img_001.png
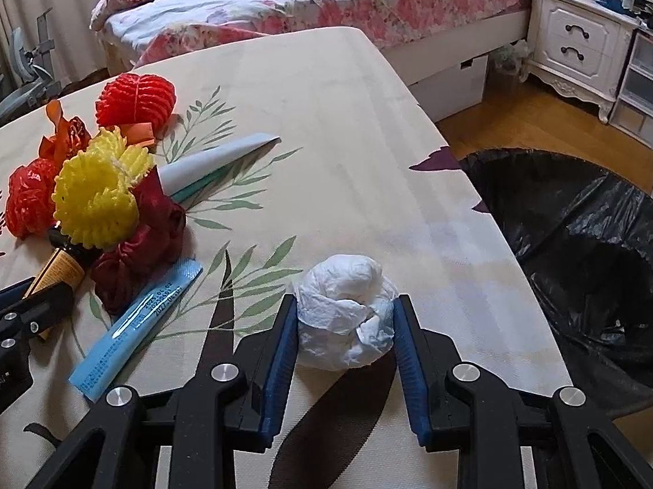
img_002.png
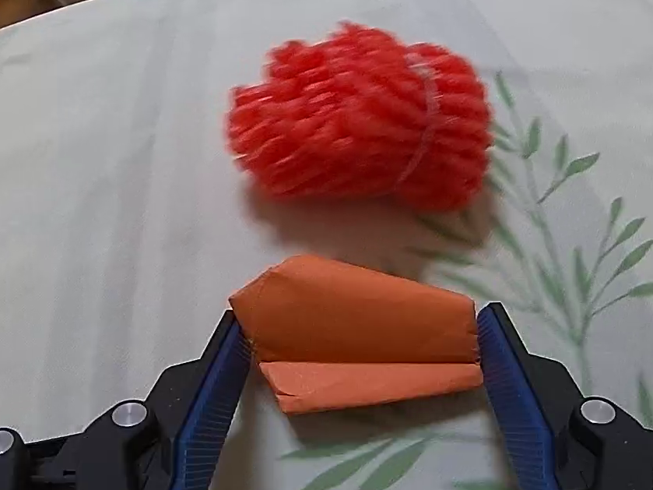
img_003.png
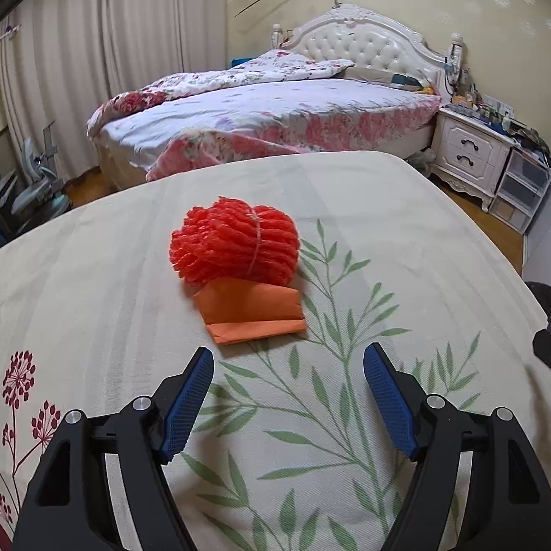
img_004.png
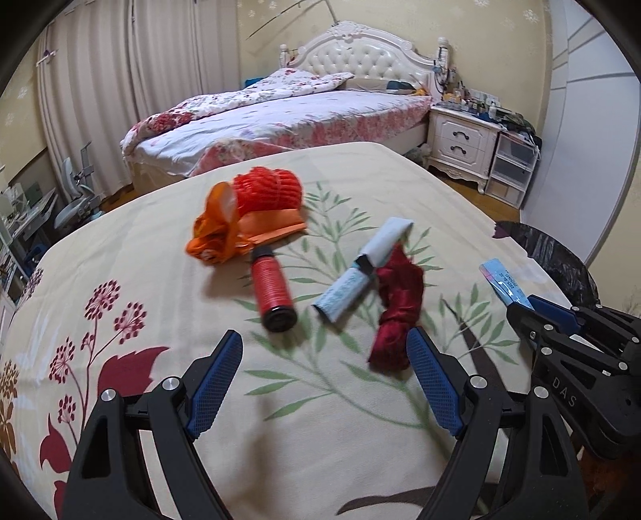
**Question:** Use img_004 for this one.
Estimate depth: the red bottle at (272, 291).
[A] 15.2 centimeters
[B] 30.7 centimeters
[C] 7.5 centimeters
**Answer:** [A] 15.2 centimeters

